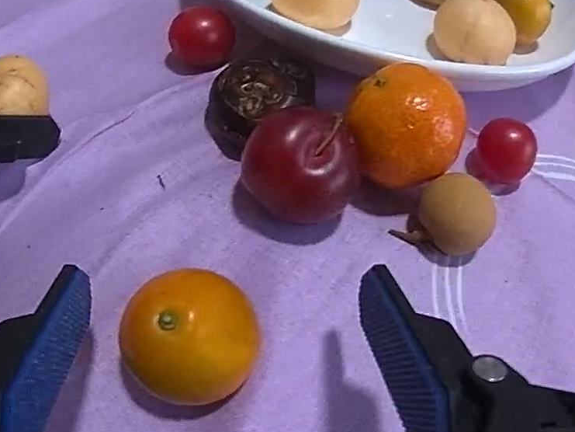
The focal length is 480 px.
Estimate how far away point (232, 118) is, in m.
0.187
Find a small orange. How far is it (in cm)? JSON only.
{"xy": [190, 336], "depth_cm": 10.8}
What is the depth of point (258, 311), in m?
0.147
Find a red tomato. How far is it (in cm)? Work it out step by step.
Pixel: (202, 36)
Edge pixels: (167, 39), (235, 39)
Size in pixels = 235 - 167 = 68 px
Actual size ≈ 3.2 cm
Depth = focal length × actual size / size in pixels = 480 × 3.2 / 68 = 22.6 cm
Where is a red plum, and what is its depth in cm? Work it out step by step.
Pixel: (299, 165)
Edge pixels: (281, 222), (322, 109)
Size in pixels = √((322 - 281)² + (222 - 109)²) = 120 px
Actual size ≈ 4.0 cm
Depth = focal length × actual size / size in pixels = 480 × 4.0 / 120 = 16.0 cm
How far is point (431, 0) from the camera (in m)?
0.260
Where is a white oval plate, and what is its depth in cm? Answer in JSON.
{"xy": [386, 27], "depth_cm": 24.6}
